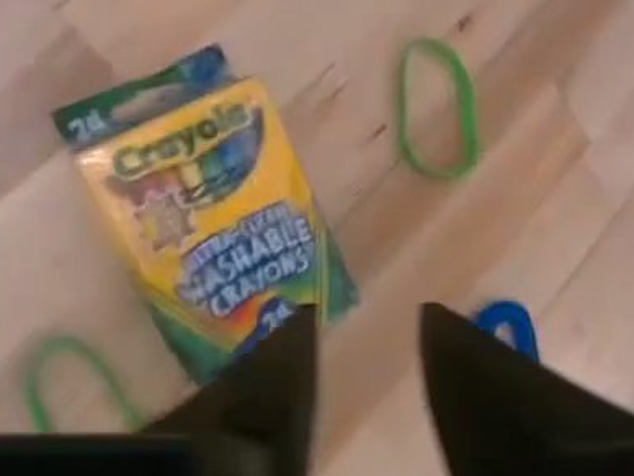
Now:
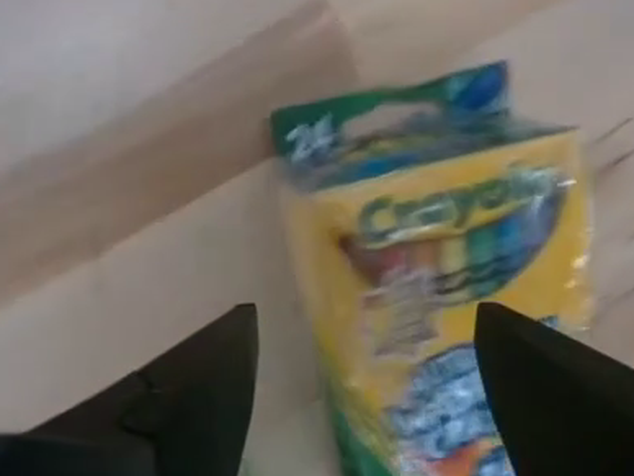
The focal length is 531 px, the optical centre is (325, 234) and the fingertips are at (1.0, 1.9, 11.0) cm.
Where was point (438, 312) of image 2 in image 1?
[191, 214]
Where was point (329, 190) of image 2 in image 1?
[86, 150]
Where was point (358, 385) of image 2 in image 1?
[149, 274]
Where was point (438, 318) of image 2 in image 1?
[192, 218]
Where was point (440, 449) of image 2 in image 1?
[224, 308]
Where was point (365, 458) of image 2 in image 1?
[175, 327]
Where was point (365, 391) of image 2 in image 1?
[155, 278]
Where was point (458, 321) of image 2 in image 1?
[208, 218]
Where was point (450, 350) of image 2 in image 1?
[208, 239]
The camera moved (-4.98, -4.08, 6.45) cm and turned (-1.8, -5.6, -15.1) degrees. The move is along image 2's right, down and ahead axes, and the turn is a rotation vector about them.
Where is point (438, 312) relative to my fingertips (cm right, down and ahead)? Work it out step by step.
Match in image 1: (191, 214)
Lens distortion: small
Without the rotation = (191, 214) rotated by (1.8, 5.6, 15.1) degrees = (256, 171)
Shift in x = 256 - 438 = -182 px
Pixels from centre = 256 - 325 = -69 px
Depth = (focal length * move right - pixels from centre * move ahead) / shift = (531 * (-4.98) - (-69) * 6.45) / (-182) = (-2644.38 - (-445.05)) / (-182) = -2199.33 / (-182) = 12.1 cm
Right of the camera = (x - centre x) * depth / focal length = (438 - 325) * 12.1 / 531 = 2.6 cm
Down from the camera = (y - centre y) * depth / focal length = (312 - 234) * 12.1 / 531 = 1.8 cm
From the fingertips = (right, down, depth) - fingertips = (2.6, 1.8, 12.1) - (1.0, 1.9, 11.0) = (1.6, -0.1, 1.1) cm
Is that point where the fingertips would close? maybe
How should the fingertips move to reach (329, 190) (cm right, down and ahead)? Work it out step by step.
Match in image 1: (86, 150)
Lens distortion: small
Without the rotation = (86, 150) rotated by (1.8, 5.6, 15.1) degrees = (175, 85)
Shift in x = 175 - 329 = -154 px
Pixels from centre = 175 - 325 = -150 px
Depth = (focal length * move right - pixels from centre * move ahead) / shift = (531 * (-4.98) - (-150) * 6.45) / (-154) = (-2644.38 - (-967.5)) / (-154) = -1676.88 / (-154) = 10.9 cm
Right of the camera = (x - centre x) * depth / focal length = (329 - 325) * 10.9 / 531 = 0.1 cm
Down from the camera = (y - centre y) * depth / focal length = (190 - 234) * 10.9 / 531 = -0.9 cm
From the fingertips = (right, down, depth) - fingertips = (0.1, -0.9, 10.9) - (1.0, 1.9, 11.0) = (-0.9, -2.8, -0.1) cm
Is that point where the fingertips would close? no
